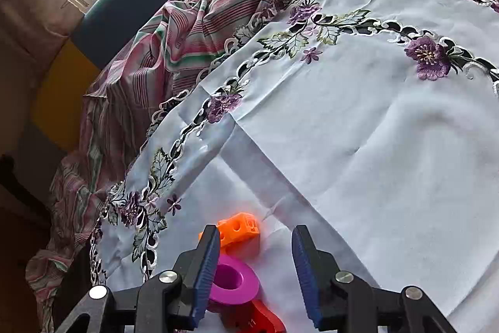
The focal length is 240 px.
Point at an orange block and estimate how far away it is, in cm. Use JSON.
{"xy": [240, 228], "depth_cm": 20.6}
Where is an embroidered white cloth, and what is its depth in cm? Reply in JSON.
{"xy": [359, 120], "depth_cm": 20.4}
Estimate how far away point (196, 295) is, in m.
0.071
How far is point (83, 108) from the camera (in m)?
0.633
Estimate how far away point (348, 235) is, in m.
0.165
